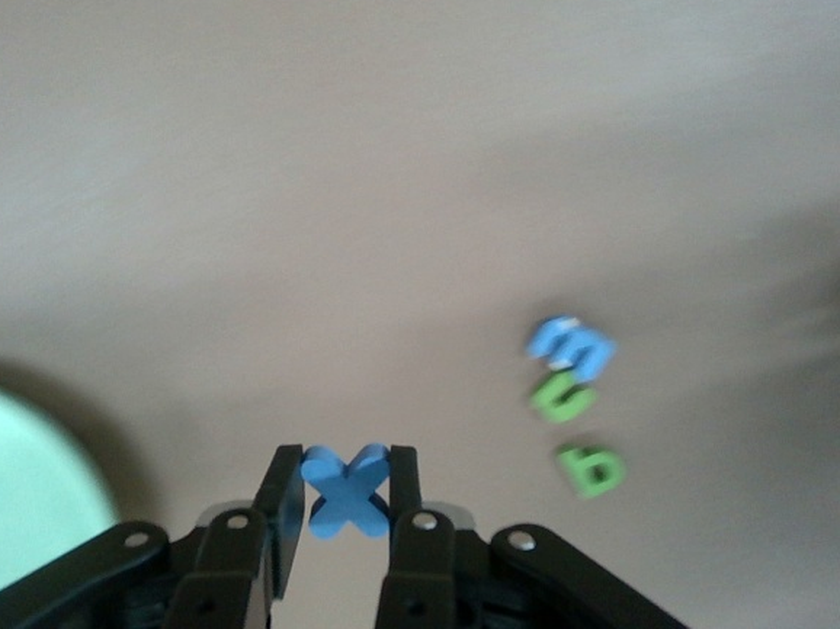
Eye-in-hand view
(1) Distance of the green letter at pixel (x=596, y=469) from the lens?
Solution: From the lens, the green letter at pixel (x=596, y=469) is about 30.8 centimetres away.
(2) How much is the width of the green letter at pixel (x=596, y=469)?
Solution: The breadth of the green letter at pixel (x=596, y=469) is about 2.6 centimetres.
